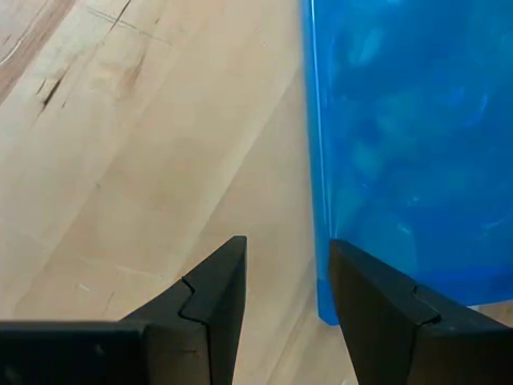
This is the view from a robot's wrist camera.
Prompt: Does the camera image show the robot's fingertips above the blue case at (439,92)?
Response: no

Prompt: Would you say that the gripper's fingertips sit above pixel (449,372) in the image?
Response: yes

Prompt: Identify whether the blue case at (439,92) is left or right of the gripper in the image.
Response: right

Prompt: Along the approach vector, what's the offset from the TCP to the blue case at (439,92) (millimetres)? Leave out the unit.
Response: 67

